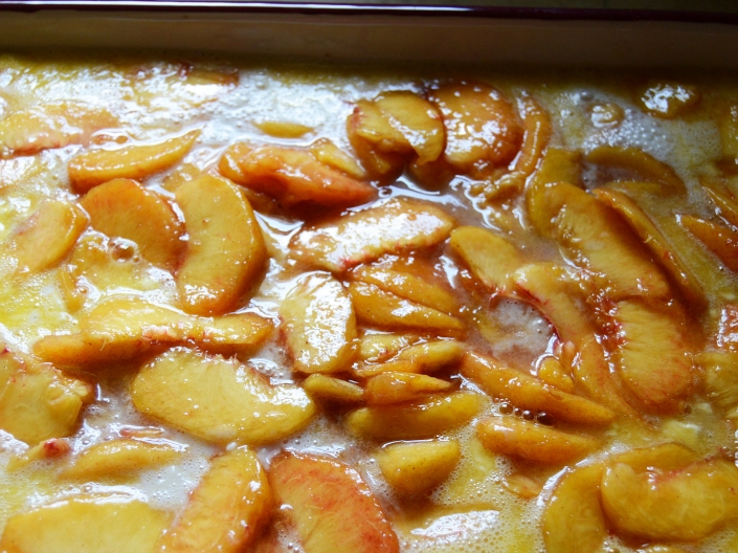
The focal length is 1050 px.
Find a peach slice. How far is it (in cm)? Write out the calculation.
Position in the image: (219, 398)
Opposite edges: (135, 379), (311, 419)
Span in the image = √((311 − 135)² + (419 − 379)²) = 180 px
True span ≈ 5.4 cm
Depth = focal length × true span / span in the image = 1050 × 5.4 / 180 = 31.5 cm
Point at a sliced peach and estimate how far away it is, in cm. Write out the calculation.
Position in the image: (148, 333)
Opposite edges: (32, 346), (273, 327)
Span in the image = √((273 − 32)² + (346 − 327)²) = 242 px
True span ≈ 7.5 cm
Depth = focal length × true span / span in the image = 1050 × 7.5 / 242 = 32.5 cm
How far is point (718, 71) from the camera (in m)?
0.405
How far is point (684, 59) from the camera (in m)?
0.402
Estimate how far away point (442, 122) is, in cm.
38.5
